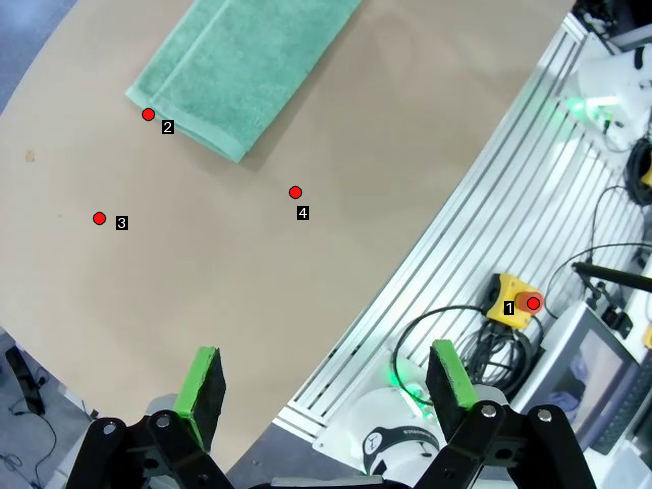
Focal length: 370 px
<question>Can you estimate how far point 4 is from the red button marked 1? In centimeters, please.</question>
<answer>Approximately 41.5 cm.</answer>
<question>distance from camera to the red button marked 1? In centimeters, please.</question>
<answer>I'd estimate 53.3 cm.</answer>
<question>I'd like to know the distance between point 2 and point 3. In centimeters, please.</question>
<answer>It's about 14.6 cm.</answer>
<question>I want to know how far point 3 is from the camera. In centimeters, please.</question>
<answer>Looks like 41.2 cm.</answer>
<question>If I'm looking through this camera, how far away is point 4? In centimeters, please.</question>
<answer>43.4 cm, roughly.</answer>
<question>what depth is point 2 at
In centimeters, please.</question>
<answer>Point 2 sits about 40.1 cm away.</answer>
